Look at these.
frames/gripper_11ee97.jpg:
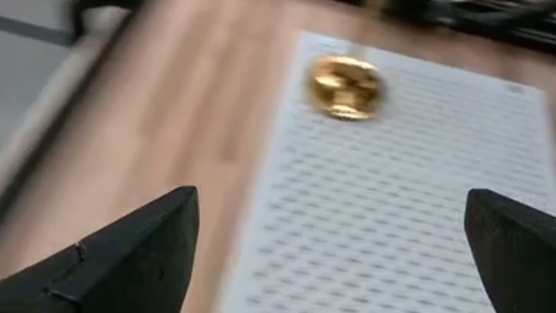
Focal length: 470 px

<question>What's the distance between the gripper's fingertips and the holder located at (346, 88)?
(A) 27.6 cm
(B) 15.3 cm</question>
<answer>A</answer>
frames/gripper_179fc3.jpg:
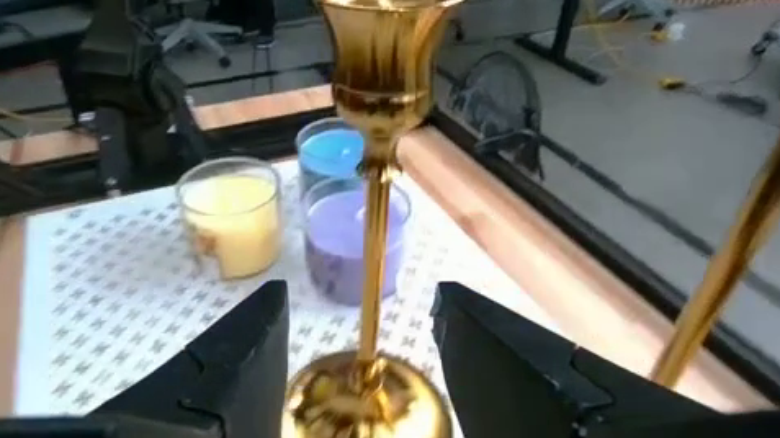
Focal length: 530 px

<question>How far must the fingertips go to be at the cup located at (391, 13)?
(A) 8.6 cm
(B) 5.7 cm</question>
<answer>B</answer>
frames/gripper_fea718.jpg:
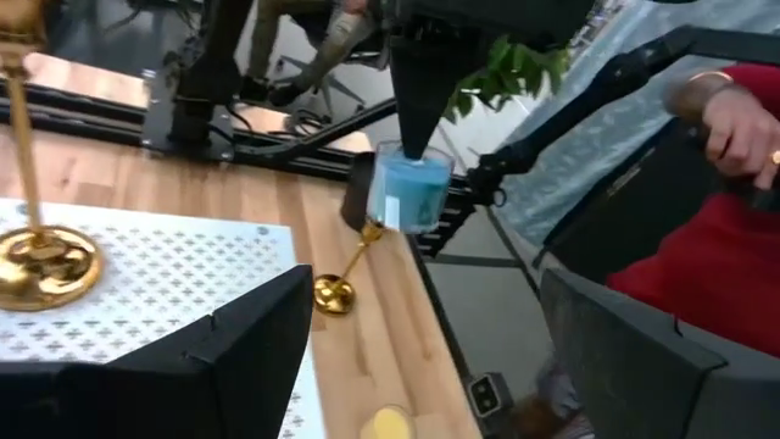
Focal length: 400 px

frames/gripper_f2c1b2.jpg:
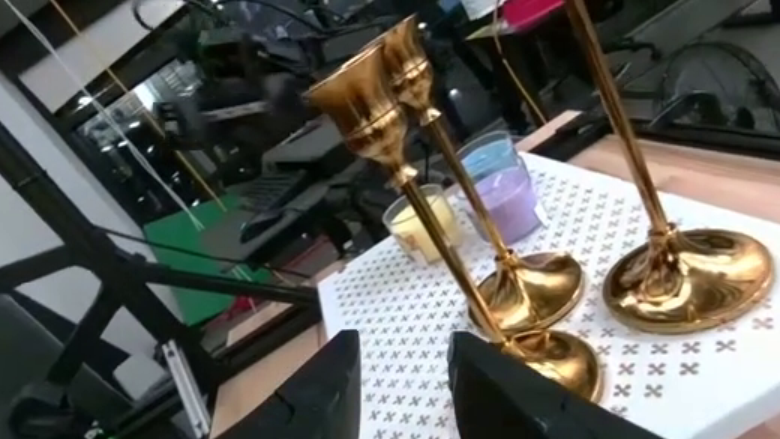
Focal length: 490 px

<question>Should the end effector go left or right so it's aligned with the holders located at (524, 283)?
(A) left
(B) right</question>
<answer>B</answer>
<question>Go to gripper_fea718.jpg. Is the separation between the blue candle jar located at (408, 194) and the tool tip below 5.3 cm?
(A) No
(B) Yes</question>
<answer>A</answer>
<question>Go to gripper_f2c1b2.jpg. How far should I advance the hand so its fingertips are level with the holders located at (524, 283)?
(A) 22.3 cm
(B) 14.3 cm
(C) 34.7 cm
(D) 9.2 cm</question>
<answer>B</answer>
